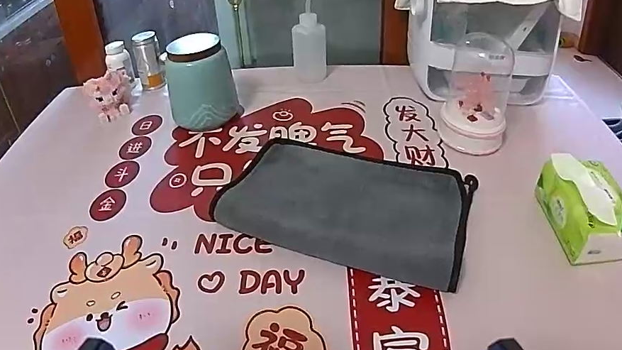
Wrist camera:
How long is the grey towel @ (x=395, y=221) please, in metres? 0.299 m.
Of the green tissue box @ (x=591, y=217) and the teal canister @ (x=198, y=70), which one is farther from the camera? The teal canister is further away.
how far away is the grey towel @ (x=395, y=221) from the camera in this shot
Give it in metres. The camera is 0.508 m from the grey towel @ (x=395, y=221).
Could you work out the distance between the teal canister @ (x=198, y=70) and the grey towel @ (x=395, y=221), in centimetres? Close to 36.6 cm.
